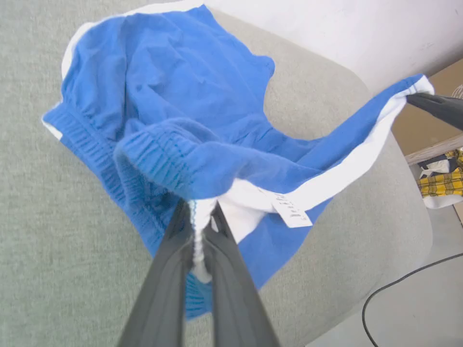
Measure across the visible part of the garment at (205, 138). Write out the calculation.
Actual span ≈ 20.8 cm
Edges: (61, 91), (347, 185)
Apparent span = sqrt((347 - 61)^2 + (185 - 91)^2) = 301 px
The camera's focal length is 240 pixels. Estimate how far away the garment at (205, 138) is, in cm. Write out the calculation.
Distance from the camera = focal length * actual span / apparent span = 240 * 20.8 / 301 = 16.6 cm
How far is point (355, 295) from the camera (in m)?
0.30
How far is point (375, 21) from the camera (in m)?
0.65
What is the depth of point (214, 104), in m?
0.24
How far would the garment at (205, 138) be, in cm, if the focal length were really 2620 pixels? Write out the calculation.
Distance from the camera = focal length * actual span / apparent span = 2620 * 20.8 / 301 = 181.0 cm
